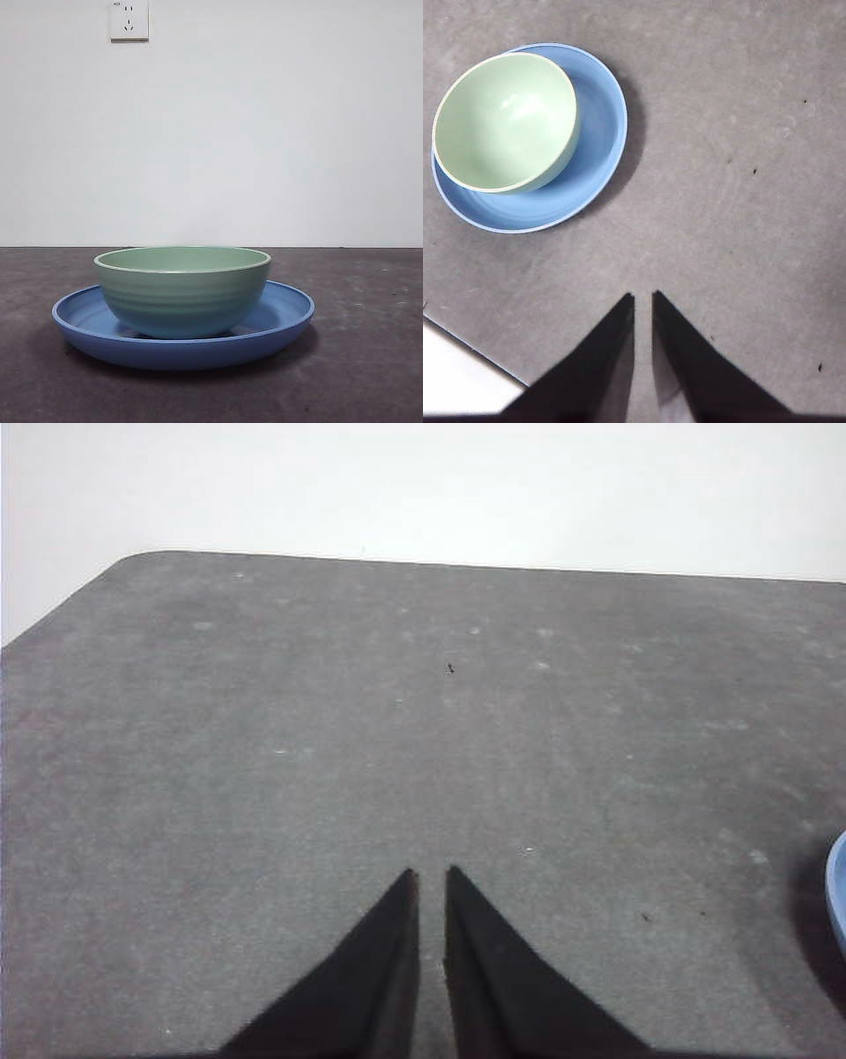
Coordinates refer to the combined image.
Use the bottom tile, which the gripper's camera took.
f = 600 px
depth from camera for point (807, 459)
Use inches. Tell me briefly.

Point (807, 459) appears at a camera distance of 26.5 in.

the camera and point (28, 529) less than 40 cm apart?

No.

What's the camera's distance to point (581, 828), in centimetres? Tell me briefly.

The camera sees point (581, 828) at a depth of 32.5 cm.

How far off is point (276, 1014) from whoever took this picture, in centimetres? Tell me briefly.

Looking through the camera, point (276, 1014) is about 7.4 cm away.

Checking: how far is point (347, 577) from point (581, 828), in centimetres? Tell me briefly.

Between point (347, 577) and point (581, 828), the distance is 43.8 cm.

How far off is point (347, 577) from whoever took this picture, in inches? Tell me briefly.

From where the picture was taken, point (347, 577) is about 25.8 in away.

